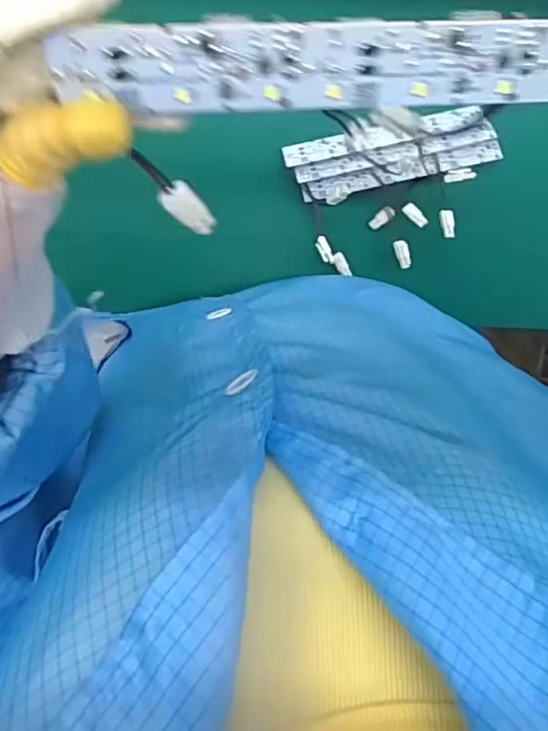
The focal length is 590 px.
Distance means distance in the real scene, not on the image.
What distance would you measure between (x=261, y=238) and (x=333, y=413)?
299 millimetres

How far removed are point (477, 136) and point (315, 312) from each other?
26.1cm

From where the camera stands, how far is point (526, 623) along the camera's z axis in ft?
0.675

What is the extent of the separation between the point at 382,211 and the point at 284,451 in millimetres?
374

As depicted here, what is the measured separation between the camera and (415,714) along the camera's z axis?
20.3 cm

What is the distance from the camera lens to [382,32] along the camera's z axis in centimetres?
13.4

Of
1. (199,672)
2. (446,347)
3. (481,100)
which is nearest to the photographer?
(481,100)

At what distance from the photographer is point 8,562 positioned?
1.046 ft

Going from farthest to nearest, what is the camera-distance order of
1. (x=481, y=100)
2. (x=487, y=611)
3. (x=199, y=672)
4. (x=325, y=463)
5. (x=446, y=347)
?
(x=446, y=347), (x=325, y=463), (x=487, y=611), (x=199, y=672), (x=481, y=100)

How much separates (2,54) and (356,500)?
0.178 m

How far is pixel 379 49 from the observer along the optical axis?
13.7cm

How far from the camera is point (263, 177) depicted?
526mm

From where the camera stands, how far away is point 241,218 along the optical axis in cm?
53.3

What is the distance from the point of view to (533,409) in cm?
35.2

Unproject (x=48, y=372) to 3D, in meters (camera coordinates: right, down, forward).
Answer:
(-0.093, 0.000, 0.253)

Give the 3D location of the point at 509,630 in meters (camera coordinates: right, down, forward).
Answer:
(0.073, 0.078, 0.205)

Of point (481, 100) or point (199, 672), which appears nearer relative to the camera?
point (481, 100)

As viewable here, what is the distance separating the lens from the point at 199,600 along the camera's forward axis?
19.1cm

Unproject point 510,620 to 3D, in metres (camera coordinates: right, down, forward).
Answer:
(0.075, 0.076, 0.207)

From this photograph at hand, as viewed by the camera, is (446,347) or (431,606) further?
(446,347)

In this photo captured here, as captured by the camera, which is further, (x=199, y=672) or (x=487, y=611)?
(x=487, y=611)

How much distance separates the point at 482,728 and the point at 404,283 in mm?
419

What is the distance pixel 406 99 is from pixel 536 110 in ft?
1.427
